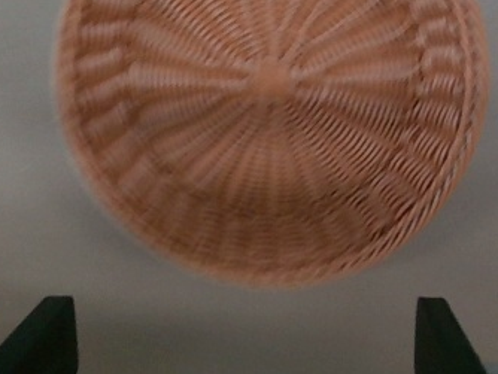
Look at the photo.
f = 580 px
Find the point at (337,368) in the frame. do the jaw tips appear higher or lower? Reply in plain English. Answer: The jaw tips are higher in the frame.
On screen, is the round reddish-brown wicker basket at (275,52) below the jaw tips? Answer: No.
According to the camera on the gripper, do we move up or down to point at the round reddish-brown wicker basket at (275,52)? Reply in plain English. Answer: Looks like up.
